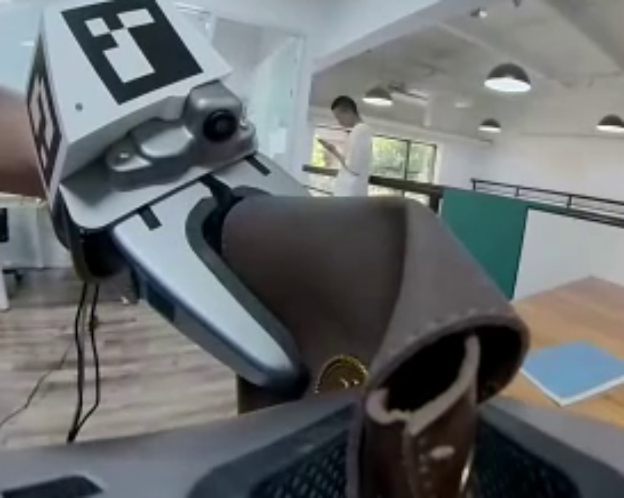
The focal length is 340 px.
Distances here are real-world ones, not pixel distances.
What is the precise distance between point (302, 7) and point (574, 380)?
4.058 m

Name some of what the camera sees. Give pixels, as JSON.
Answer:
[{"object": "brown strap", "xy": [385, 325]}]

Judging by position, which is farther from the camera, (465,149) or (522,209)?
(465,149)

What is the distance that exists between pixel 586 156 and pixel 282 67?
5.466m

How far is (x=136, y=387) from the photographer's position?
1696 millimetres

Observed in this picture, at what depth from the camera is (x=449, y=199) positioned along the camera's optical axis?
1.787 metres

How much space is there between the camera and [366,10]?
2.624m

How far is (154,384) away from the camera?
5.635 feet

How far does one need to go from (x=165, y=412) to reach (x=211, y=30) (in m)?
3.306

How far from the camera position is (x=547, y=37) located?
12.366 ft

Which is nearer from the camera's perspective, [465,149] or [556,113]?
[556,113]

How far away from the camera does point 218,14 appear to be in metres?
3.154

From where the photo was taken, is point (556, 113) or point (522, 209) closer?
point (522, 209)

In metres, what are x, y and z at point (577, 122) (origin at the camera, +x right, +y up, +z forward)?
(4.786, 2.398, 4.846)

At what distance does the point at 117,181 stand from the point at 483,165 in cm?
731.1

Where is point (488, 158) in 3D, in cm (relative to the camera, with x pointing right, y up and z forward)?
(352.5, 187.4, 626.6)

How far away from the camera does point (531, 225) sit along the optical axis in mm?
1282

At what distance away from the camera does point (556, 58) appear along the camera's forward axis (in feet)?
13.705
